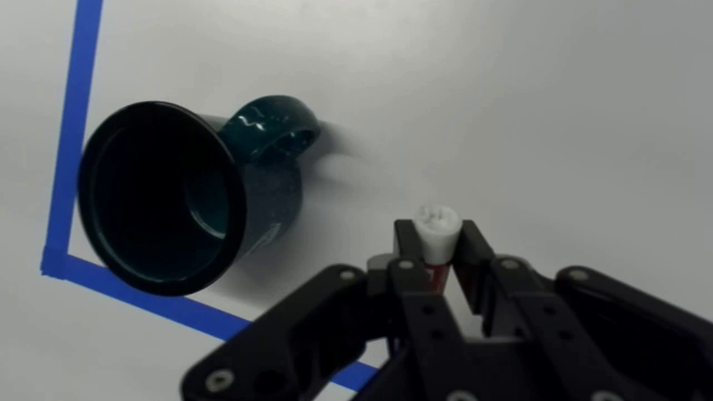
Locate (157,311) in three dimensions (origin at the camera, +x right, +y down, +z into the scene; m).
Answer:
(-0.167, 0.091, 0.339)

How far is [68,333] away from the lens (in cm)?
36.5

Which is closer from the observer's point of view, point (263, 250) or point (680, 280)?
point (680, 280)

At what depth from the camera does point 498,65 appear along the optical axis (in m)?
0.254

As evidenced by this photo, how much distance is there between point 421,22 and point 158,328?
31.4 centimetres

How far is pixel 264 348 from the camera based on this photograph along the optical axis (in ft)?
0.298

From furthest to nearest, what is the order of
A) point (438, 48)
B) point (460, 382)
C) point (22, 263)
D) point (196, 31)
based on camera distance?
point (22, 263)
point (196, 31)
point (438, 48)
point (460, 382)

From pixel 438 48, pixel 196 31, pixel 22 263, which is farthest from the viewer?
pixel 22 263

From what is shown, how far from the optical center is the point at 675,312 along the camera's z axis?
10.3cm

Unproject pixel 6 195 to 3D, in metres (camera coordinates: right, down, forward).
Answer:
(-0.311, -0.006, 0.361)

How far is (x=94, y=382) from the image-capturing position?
0.366 meters

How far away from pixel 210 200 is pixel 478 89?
0.199 meters

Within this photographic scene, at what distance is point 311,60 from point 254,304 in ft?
0.613

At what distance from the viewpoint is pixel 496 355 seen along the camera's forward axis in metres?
0.092

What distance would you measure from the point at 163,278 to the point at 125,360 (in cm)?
18.5

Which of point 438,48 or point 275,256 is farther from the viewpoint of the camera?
point 275,256

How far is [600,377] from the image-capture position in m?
0.074

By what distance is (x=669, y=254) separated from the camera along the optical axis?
246 mm

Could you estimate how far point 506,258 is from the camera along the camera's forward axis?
13.0 cm

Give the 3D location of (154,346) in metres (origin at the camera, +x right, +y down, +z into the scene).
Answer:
(-0.172, 0.121, 0.345)

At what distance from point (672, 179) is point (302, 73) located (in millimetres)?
240

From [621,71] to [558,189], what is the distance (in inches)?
2.98
